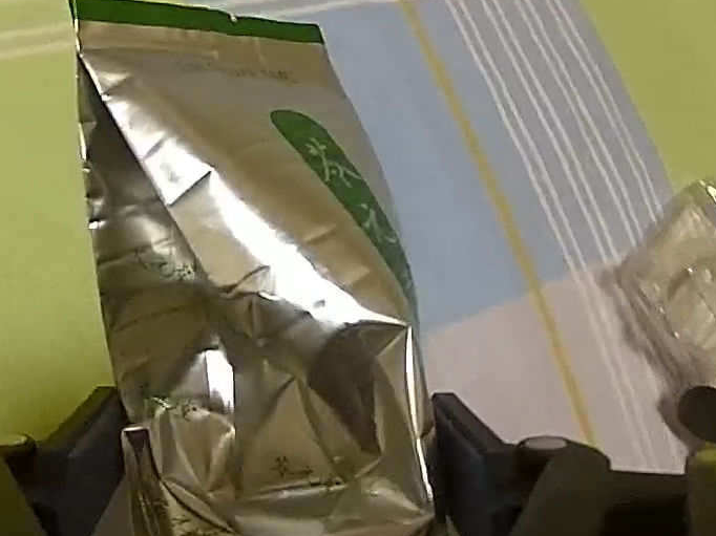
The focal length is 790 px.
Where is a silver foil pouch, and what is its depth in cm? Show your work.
Location: (250, 262)
Edge pixels: (105, 329), (411, 285)
Size in the image = sqrt((411 - 105)**2 + (329 - 285)**2) = 309 px
Real size ~ 5.6 cm
Depth = focal length * real size / size in the image = 790 * 5.6 / 309 = 14.3 cm
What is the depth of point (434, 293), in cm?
21.0
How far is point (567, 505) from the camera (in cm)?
8.4
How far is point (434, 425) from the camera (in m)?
0.132
